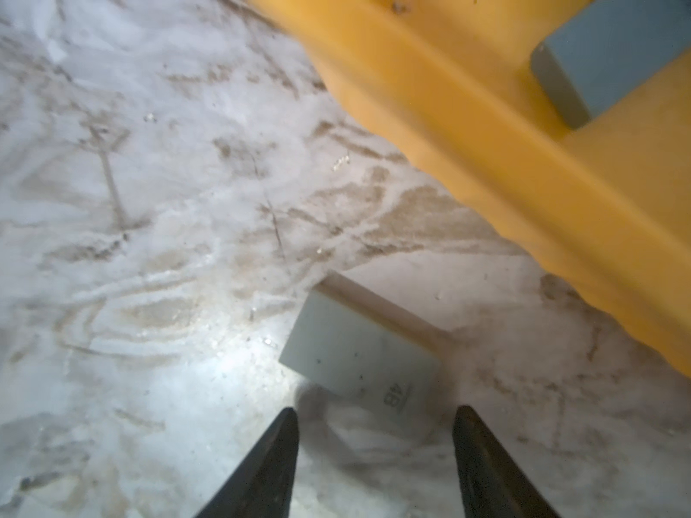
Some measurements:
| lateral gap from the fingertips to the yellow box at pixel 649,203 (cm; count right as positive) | 8 |
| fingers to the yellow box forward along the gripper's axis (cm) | 2 |
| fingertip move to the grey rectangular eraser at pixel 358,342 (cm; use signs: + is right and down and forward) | (-1, -3, 0) |
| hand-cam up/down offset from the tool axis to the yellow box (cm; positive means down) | -6 |
